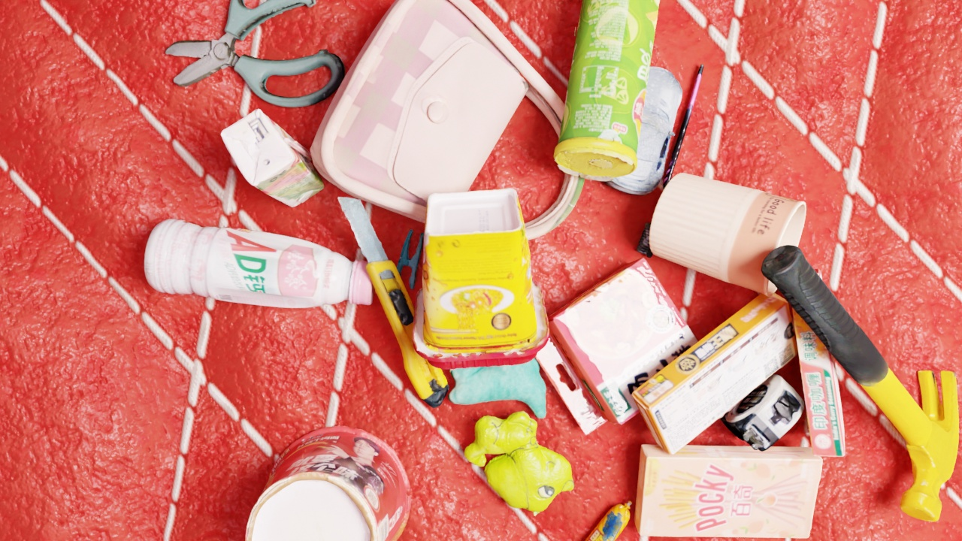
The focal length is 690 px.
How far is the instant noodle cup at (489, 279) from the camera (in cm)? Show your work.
Edges: (480, 191), (480, 366)
True size ≈ 14.8 cm
Size in pixels = 366 - 191 = 175 px
Depth = focal length · true size / size in pixels = 690 · 14.8 / 175 = 58.4 cm
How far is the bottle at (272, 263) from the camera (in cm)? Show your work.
Edges: (144, 252), (371, 284)
True size ≈ 20.8 cm
Size in pixels = √((371 - 144)² + (284 - 252)²) = 229 px
Depth = focal length · true size / size in pixels = 690 · 20.8 / 229 = 62.7 cm
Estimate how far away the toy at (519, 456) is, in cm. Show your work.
Edges: (481, 417), (550, 503)
True size ≈ 10.2 cm
Size in pixels = √((550 - 481)² + (503 - 417)²) = 110 px
Depth = focal length · true size / size in pixels = 690 · 10.2 / 110 = 64.0 cm
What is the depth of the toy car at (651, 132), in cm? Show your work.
Edges: (672, 73), (626, 193)
True size ≈ 11.9 cm
Size in pixels = √((672 - 626)² + (193 - 73)²) = 129 px
Depth = focal length · true size / size in pixels = 690 · 11.9 / 129 = 63.7 cm
